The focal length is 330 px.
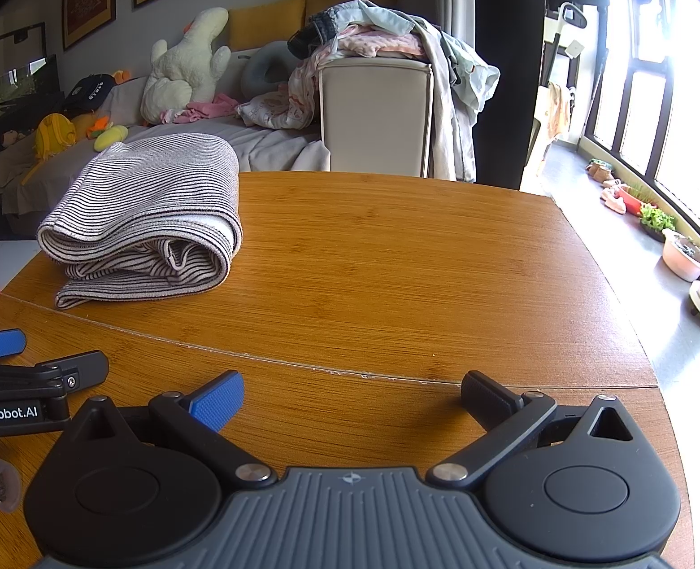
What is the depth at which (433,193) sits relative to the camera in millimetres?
327

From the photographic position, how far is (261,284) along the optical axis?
21.7 centimetres

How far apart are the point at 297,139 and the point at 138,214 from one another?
648 millimetres

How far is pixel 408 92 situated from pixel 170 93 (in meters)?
1.14

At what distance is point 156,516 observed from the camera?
0.04 meters

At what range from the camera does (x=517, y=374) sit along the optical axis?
0.16 metres

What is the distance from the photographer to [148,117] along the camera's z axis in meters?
1.24

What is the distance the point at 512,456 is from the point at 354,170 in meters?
0.74

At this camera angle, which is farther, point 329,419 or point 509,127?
point 509,127

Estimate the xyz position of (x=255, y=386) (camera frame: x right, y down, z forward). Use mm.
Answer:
(-46, 50, 155)

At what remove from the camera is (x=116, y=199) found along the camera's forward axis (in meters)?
0.21

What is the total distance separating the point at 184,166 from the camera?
0.23 meters

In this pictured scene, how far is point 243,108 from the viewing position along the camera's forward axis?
34.26 inches

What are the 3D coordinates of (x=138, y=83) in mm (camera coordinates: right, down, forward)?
(-1150, -1105, 1306)

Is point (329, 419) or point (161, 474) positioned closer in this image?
point (161, 474)

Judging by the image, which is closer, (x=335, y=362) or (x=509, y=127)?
(x=335, y=362)

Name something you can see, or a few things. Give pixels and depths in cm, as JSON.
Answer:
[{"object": "cream bin", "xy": [375, 117], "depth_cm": 65.7}]

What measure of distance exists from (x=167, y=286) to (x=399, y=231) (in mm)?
182
